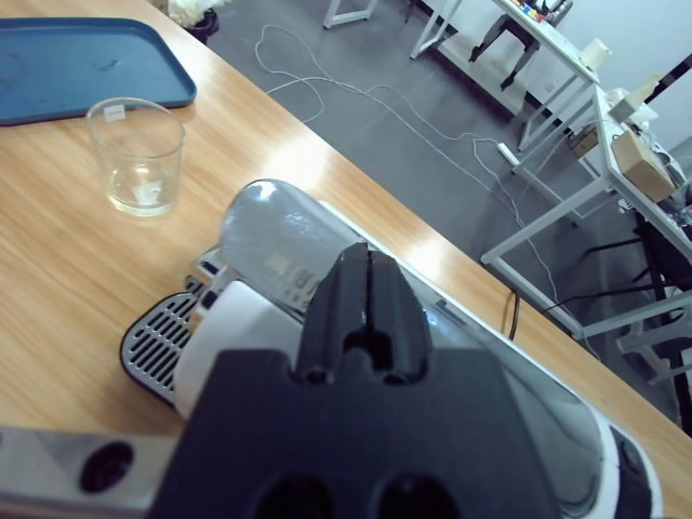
the teal tray @ (x=76, y=65) z distance from camera - 13.7 inches.
deeper of the spot at (x=79, y=362) and the spot at (x=182, y=204) - The spot at (x=182, y=204).
deeper object, the spot at (x=123, y=315) vs the spot at (x=436, y=142) - The spot at (x=436, y=142).
farthest of the spot at (x=621, y=64) and the spot at (x=458, y=269) - The spot at (x=621, y=64).
true distance the teal tray @ (x=76, y=65) to the spot at (x=182, y=204) - 8.4 inches.
